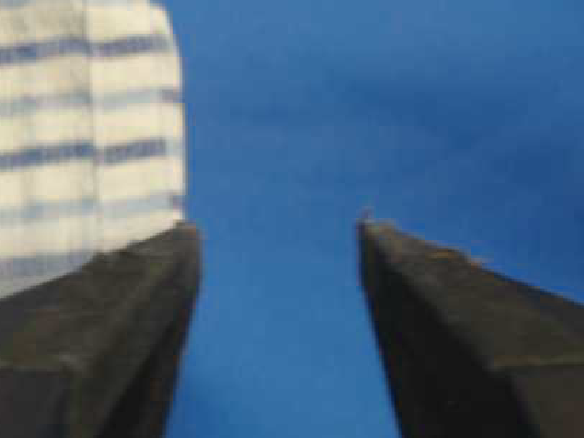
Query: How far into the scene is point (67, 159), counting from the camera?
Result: 0.222 m from the camera.
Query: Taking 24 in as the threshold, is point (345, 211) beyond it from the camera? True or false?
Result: False
